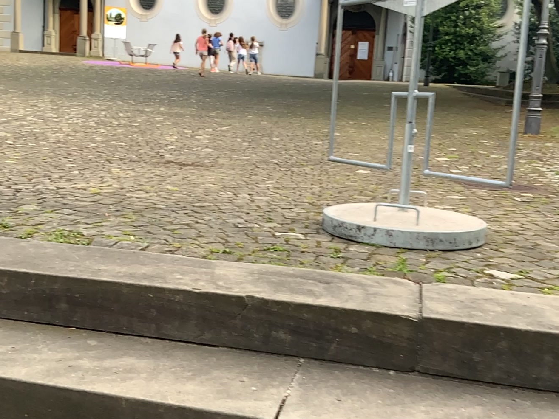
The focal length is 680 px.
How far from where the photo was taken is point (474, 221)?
8.74ft

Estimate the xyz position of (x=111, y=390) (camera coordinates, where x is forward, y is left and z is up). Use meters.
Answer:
(1.51, 0.37, -0.40)

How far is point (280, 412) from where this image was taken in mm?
1458

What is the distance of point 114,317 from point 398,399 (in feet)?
2.53

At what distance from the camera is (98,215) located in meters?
2.88

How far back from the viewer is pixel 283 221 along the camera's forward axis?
297 centimetres

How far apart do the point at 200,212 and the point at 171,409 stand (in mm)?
1691

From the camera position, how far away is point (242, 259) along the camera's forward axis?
87.4 inches

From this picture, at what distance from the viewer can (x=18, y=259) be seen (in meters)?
1.94

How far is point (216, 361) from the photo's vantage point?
1.71m

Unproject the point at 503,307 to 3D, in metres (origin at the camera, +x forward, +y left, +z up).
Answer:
(1.71, -0.55, -0.24)

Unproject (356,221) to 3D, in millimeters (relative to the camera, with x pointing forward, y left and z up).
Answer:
(2569, -289, -45)

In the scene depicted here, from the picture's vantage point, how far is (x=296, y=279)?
6.46 feet

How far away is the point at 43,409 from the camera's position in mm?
1539

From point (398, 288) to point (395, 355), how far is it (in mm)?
238

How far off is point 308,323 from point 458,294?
16.1 inches
